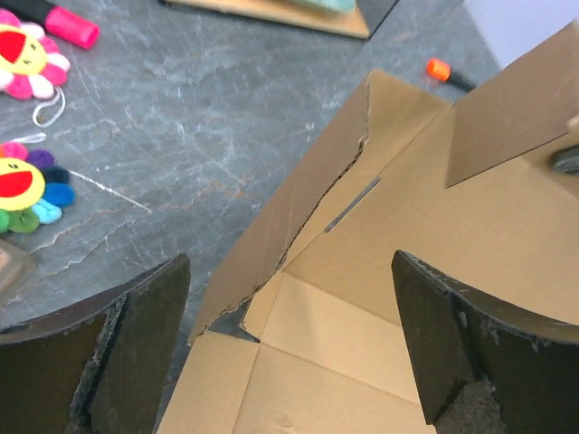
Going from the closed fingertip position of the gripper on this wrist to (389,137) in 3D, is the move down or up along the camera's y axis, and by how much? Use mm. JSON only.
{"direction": "up", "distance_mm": 63}

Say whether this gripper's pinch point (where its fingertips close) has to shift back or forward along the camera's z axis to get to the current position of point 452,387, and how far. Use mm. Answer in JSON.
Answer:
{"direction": "back", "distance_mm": 56}

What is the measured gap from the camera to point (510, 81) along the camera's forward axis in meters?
0.154

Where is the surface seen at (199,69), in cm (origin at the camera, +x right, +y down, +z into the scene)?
(-9.8, -15.4, 36.5)

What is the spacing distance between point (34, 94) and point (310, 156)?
241 mm

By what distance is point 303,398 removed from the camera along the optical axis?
276mm

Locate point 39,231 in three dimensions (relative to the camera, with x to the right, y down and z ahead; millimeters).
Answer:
(-179, 10, 246)

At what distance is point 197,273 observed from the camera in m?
0.284

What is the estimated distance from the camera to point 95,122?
0.295 metres

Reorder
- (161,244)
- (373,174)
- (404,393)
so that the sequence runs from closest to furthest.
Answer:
1. (373,174)
2. (161,244)
3. (404,393)

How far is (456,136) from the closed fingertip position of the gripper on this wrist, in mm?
108

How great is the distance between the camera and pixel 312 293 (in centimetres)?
30.6

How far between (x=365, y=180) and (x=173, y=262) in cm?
13.4

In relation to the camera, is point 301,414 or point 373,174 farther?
point 301,414

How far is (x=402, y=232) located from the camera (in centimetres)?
25.4

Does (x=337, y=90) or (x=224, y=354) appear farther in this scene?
(x=337, y=90)

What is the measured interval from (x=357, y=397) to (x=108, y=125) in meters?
0.312

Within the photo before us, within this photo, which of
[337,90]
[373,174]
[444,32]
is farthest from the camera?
[444,32]

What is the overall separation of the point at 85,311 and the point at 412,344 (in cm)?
10.4

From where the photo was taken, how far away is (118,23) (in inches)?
13.51

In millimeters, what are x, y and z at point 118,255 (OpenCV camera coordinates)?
(-132, 28, 264)

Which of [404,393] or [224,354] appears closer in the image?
[224,354]

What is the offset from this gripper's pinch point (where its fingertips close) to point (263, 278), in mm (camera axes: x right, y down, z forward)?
(-12, 9, 13)

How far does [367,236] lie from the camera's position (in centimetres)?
26.2

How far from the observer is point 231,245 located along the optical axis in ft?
1.001

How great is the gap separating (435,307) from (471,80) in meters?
0.647

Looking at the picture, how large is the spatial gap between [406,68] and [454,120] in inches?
15.93
